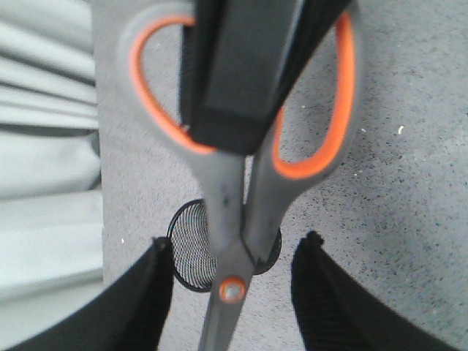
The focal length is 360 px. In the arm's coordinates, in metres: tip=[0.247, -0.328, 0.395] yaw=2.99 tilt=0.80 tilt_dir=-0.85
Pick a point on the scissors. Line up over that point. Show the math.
Scissors: at (243, 238)
Spot straight below the gripper: (256, 259)
Error right in the picture ≈ -0.004 m
Error up in the picture ≈ 0.007 m
Picture right, in the arm's axes = (cos(yaw), sin(yaw)) = (cos(2.99), sin(2.99)) = (-0.989, 0.151)
Picture up, in the arm's axes = (-sin(yaw), cos(yaw)) = (-0.151, -0.989)
Move = error right × picture right + error up × picture up = -0.004 × (-0.989, 0.151) + 0.007 × (-0.151, -0.989) = (0.003, -0.008) m
Target = tip + move = (0.247, -0.328) + (0.003, -0.008) = (0.250, -0.336) m
Length of the move = √(0.003² + (-0.008)²) = 0.009 m
Lined up to begin with (within 0.02 m)? 0.009 < 0.02, so yes
